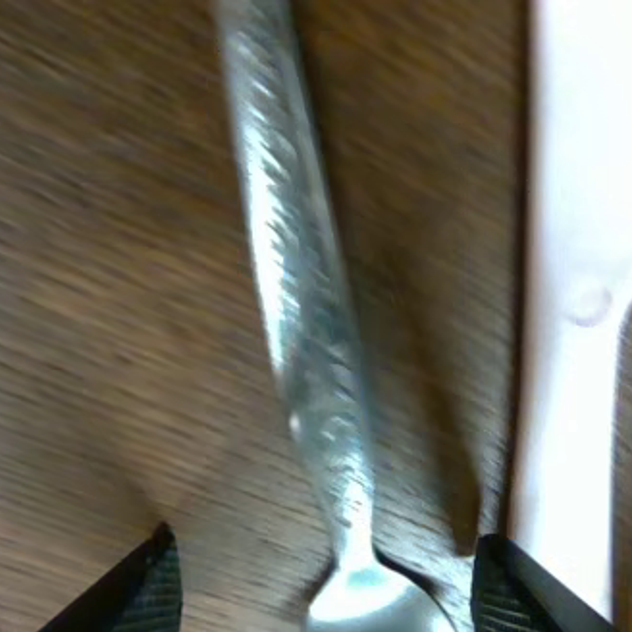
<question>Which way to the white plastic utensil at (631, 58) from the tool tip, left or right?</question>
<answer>right</answer>
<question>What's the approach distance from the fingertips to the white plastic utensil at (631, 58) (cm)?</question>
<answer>0.6 centimeters</answer>
